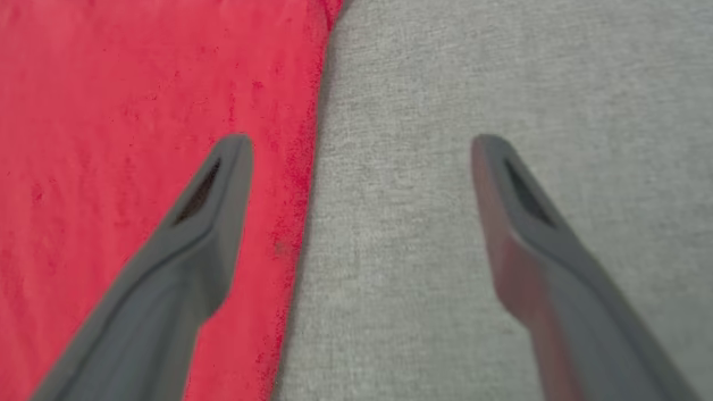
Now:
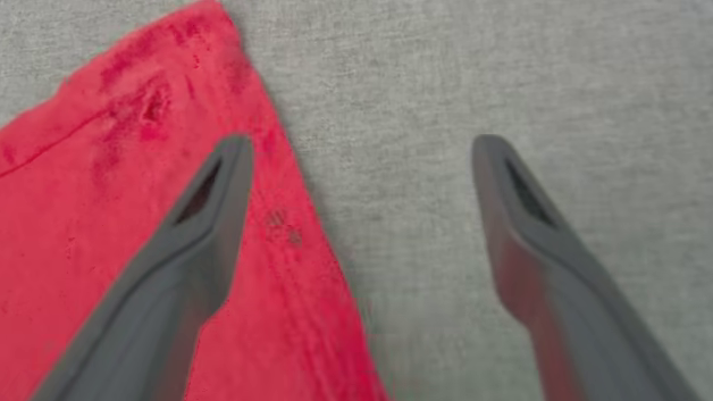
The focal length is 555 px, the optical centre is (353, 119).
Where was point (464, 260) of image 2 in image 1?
hidden
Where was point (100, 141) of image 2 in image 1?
hidden
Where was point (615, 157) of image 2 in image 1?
out of view
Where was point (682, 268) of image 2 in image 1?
out of view
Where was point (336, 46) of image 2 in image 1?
[455, 160]
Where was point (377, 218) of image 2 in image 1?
[508, 332]
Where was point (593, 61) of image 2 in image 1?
[710, 178]
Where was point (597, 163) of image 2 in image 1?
out of view
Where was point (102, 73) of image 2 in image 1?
hidden
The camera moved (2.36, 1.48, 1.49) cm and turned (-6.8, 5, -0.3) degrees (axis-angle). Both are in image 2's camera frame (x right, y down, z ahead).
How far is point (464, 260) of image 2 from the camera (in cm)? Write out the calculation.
In image 1: hidden, so can't triangulate
Depth ≈ 14.8 cm
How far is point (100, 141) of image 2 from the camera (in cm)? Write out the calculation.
In image 1: hidden, so can't triangulate
Depth ≈ 17.8 cm
